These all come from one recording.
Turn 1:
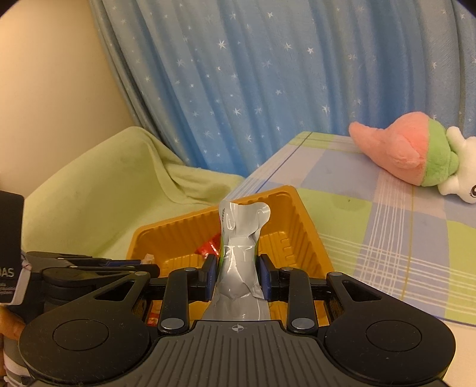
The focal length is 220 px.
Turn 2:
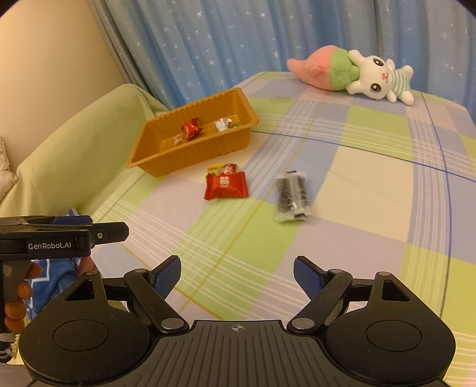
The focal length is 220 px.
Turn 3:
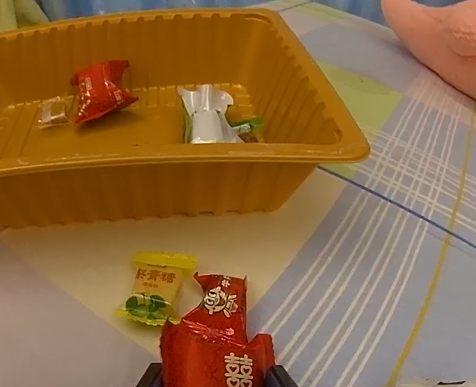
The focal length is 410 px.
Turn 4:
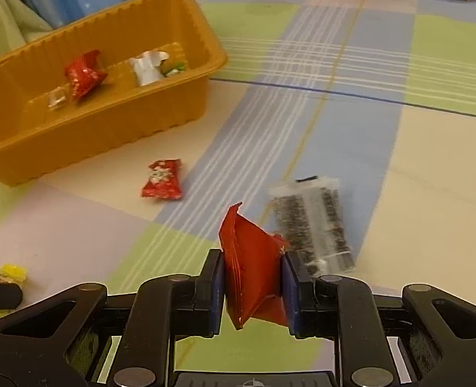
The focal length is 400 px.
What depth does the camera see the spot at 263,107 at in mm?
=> It's roughly 359 mm from the lens.
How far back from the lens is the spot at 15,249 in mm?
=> Estimated at 307 mm.
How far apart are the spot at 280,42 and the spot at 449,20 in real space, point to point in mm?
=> roughly 204 mm
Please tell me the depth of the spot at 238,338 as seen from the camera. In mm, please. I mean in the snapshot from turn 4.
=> Depth: 228 mm.
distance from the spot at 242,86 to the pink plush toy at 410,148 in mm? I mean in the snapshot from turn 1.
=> I'd say 591 mm.
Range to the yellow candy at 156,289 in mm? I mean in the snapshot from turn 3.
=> Roughly 189 mm from the viewpoint.
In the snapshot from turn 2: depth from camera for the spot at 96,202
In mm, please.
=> About 1103 mm from the camera.
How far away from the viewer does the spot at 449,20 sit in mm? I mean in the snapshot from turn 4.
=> Roughly 398 mm from the viewpoint.
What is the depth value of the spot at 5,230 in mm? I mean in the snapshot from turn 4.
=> The spot at 5,230 sits about 325 mm away.
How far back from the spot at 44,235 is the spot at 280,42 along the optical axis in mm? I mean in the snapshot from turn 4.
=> It's 115 mm deeper.
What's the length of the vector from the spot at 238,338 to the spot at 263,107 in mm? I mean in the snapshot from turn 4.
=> About 209 mm.
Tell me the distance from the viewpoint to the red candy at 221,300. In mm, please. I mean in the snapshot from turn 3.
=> Depth: 181 mm.
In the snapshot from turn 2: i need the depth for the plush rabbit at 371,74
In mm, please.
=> About 406 mm from the camera.
